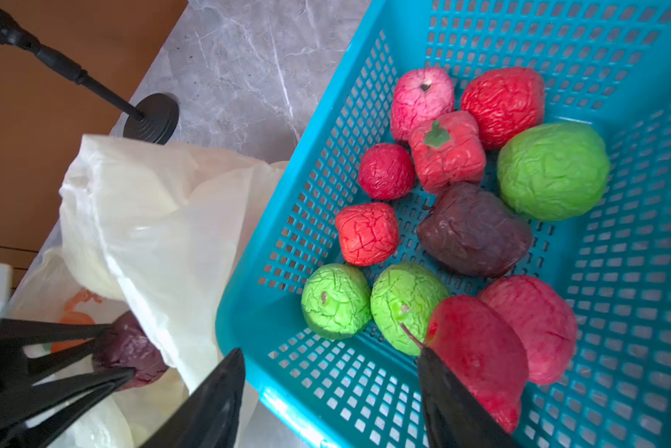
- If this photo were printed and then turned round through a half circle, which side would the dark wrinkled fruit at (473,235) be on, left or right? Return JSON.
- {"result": "left"}
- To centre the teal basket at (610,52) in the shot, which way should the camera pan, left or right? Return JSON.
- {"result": "right"}
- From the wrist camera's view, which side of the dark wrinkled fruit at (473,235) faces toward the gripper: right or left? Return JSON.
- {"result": "left"}
